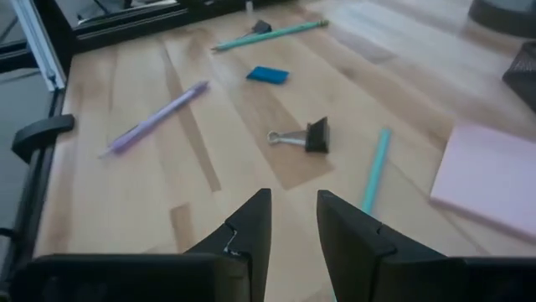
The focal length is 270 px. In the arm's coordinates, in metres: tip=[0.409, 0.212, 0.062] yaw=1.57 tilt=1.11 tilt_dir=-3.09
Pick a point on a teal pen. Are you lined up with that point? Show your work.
Teal pen: at (255, 38)
Where the gripper would land if it went straight down: (298, 271)
Error right in the picture ≈ -0.039 m
Error up in the picture ≈ 0.338 m
Picture right, in the arm's axes = (cos(yaw), sin(yaw)) = (cos(1.57), sin(1.57)) = (0.001, 1.000)
Picture up, in the arm's axes = (-sin(yaw), cos(yaw)) = (-1.000, 0.001)
Move = error right * picture right + error up * picture up = -0.039 * (0.001, 1.000) + 0.338 * (-1.000, 0.001) = (-0.338, -0.039) m
Target = tip + move = (0.409, 0.212) + (-0.338, -0.039) = (0.071, 0.173) m
Distance to move = sqrt((-0.338)^2 + (-0.039)^2) = 0.340 m
Lined up (within 0.02 m)? 0.340 >= 0.02, so no
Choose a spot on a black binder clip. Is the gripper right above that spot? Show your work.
Black binder clip: at (311, 138)
Where the gripper would land if it went straight down: (298, 271)
Error right in the picture ≈ 0.020 m
Error up in the picture ≈ 0.112 m
Picture right, in the arm's axes = (cos(yaw), sin(yaw)) = (cos(1.57), sin(1.57)) = (0.001, 1.000)
Picture up, in the arm's axes = (-sin(yaw), cos(yaw)) = (-1.000, 0.001)
Move = error right * picture right + error up * picture up = 0.020 * (0.001, 1.000) + 0.112 * (-1.000, 0.001) = (-0.112, 0.020) m
Target = tip + move = (0.409, 0.212) + (-0.112, 0.020) = (0.297, 0.232) m
Distance to move = sqrt((-0.112)^2 + 0.020^2) = 0.114 m
Lined up (within 0.02 m)? 0.114 >= 0.02, so no
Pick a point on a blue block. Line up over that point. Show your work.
Blue block: at (272, 75)
Where the gripper would land if it went straight down: (298, 271)
Error right in the picture ≈ -0.015 m
Error up in the picture ≈ 0.225 m
Picture right, in the arm's axes = (cos(yaw), sin(yaw)) = (cos(1.57), sin(1.57)) = (0.001, 1.000)
Picture up, in the arm's axes = (-sin(yaw), cos(yaw)) = (-1.000, 0.001)
Move = error right * picture right + error up * picture up = -0.015 * (0.001, 1.000) + 0.225 * (-1.000, 0.001) = (-0.225, -0.015) m
Target = tip + move = (0.409, 0.212) + (-0.225, -0.015) = (0.184, 0.197) m
Distance to move = sqrt((-0.225)^2 + (-0.015)^2) = 0.225 m
Lined up to begin with (within 0.02 m)? 0.225 >= 0.02, so no
